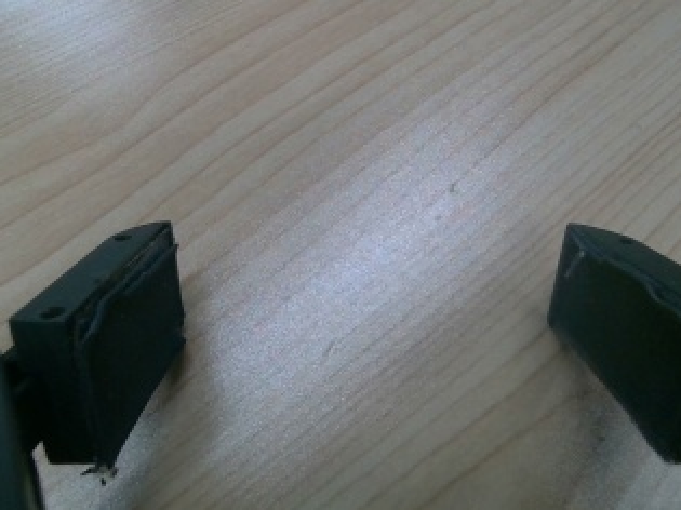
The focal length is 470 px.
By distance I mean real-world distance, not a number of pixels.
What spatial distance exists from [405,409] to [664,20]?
0.144m

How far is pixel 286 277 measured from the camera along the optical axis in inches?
4.19

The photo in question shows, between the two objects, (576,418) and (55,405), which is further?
(576,418)

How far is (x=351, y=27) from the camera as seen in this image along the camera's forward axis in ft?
0.460

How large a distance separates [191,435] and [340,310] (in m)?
0.040

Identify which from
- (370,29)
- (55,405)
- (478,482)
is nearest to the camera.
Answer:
(55,405)

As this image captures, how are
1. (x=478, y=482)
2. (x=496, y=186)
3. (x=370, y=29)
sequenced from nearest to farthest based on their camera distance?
1. (x=478, y=482)
2. (x=496, y=186)
3. (x=370, y=29)

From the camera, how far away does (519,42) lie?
139 millimetres

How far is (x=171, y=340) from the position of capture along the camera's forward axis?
0.303 ft

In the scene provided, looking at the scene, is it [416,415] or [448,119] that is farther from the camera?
[448,119]

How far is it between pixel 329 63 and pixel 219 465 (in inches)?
4.21

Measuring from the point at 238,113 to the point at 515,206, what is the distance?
76 mm

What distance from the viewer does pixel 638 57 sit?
138 millimetres

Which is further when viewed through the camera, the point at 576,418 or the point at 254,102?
the point at 254,102

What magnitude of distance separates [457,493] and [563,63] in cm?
11.9

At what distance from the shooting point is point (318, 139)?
12.3 cm

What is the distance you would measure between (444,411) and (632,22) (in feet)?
0.438

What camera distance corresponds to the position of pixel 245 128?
12.4 centimetres

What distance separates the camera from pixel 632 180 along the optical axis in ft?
0.394

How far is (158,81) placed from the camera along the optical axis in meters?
0.130

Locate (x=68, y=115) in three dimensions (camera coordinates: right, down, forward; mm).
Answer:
(-73, -37, 124)

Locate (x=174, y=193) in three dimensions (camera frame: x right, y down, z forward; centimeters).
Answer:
(-4.1, -1.5, 11.5)

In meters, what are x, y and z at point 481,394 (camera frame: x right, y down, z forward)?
(0.029, 0.029, 0.097)
